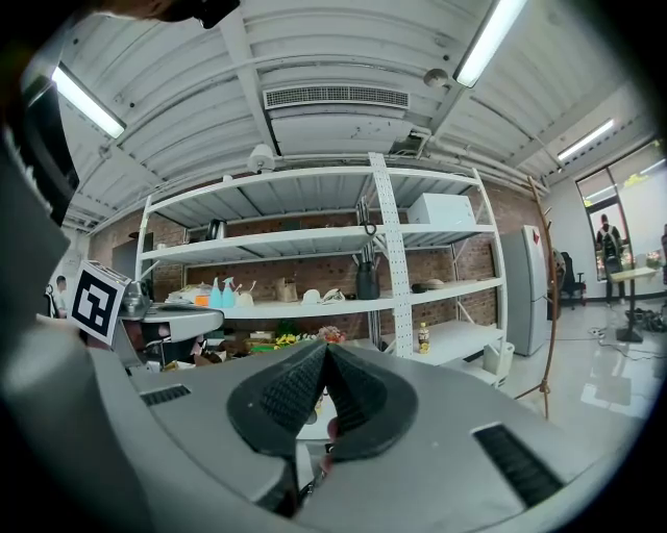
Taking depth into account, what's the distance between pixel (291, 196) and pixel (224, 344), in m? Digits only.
1.31

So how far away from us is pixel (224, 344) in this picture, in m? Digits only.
1.05

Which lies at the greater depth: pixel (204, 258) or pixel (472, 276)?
pixel (472, 276)

